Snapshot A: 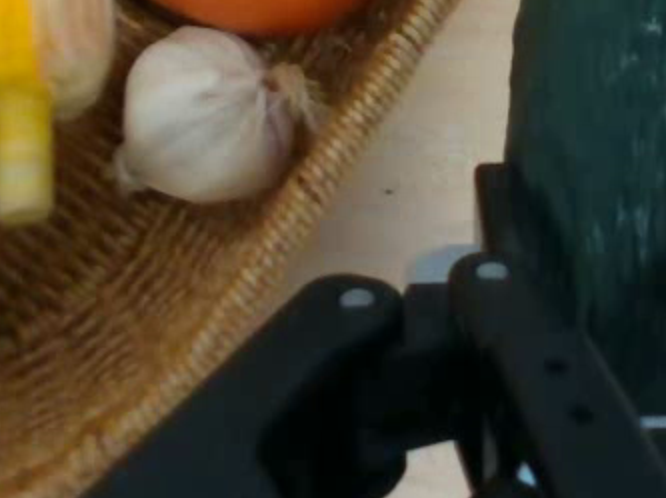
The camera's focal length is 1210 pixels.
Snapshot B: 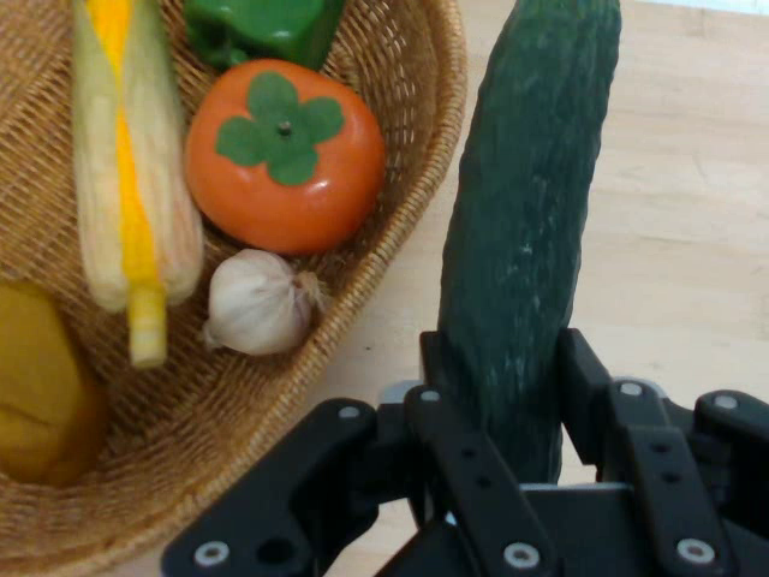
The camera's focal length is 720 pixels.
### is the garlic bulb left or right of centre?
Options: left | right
left

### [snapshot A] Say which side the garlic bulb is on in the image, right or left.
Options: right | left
left

